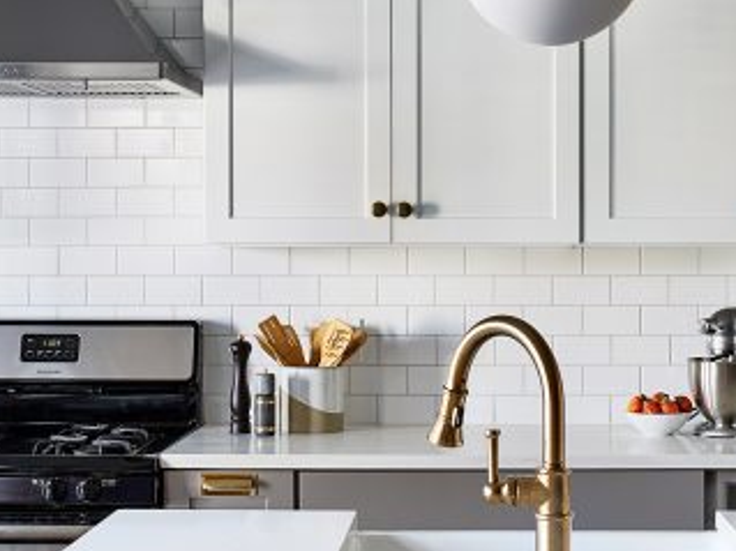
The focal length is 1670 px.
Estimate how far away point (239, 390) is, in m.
4.566
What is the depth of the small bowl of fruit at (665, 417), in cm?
440.2
